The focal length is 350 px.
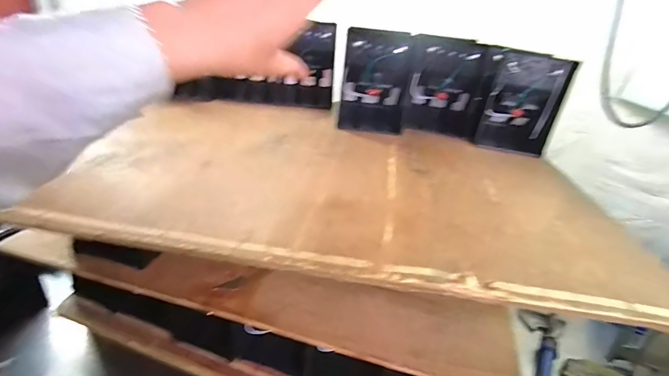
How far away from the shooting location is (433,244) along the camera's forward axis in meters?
0.278

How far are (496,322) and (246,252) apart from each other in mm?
296

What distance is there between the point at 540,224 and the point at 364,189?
0.549 feet

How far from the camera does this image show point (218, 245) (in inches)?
10.10

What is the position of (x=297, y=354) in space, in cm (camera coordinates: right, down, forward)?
(-5.1, 23.0, 48.0)

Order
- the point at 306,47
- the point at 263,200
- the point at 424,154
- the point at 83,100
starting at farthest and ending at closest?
the point at 306,47 → the point at 424,154 → the point at 263,200 → the point at 83,100

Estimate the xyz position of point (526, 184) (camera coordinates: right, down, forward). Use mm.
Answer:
(222, -4, 408)

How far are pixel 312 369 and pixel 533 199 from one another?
0.349 meters

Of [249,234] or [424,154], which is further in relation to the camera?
[424,154]

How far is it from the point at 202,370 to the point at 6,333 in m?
0.299

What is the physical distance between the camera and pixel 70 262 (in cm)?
43.1

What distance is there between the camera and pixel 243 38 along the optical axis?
0.844 feet

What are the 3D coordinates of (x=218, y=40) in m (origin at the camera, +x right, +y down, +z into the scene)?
(-0.079, -0.100, 0.246)

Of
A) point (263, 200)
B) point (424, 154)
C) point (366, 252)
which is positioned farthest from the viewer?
point (424, 154)

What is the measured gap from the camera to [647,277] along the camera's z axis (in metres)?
0.269

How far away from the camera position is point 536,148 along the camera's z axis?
1.662ft

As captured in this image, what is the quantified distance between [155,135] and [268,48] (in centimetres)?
23.7

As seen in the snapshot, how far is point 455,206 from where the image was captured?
1.106 feet

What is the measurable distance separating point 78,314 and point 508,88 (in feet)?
2.305

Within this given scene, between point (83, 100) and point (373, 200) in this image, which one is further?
point (373, 200)

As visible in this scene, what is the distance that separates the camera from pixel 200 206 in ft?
0.968

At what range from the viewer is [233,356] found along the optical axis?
1.594ft

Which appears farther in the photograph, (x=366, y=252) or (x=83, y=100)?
(x=366, y=252)
